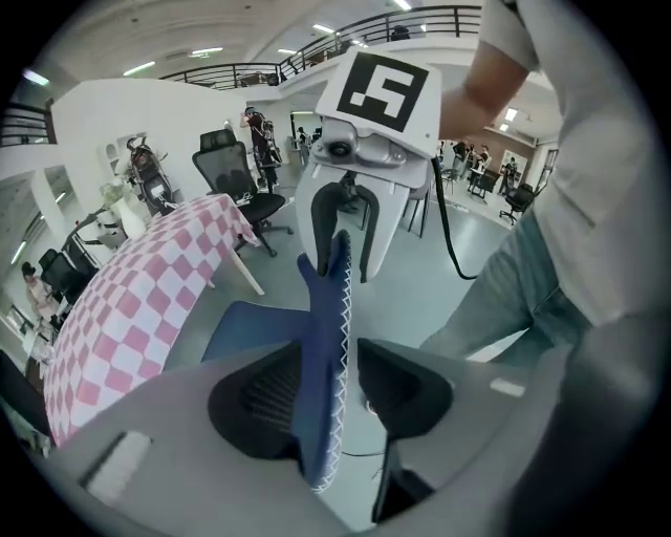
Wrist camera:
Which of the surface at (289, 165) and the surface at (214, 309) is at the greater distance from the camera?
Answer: surface at (289, 165)
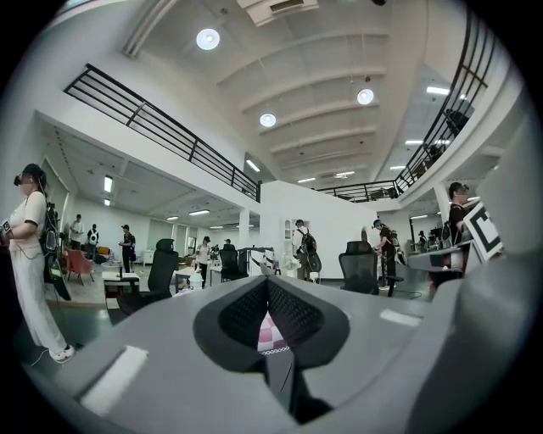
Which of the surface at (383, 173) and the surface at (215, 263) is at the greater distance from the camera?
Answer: surface at (383, 173)
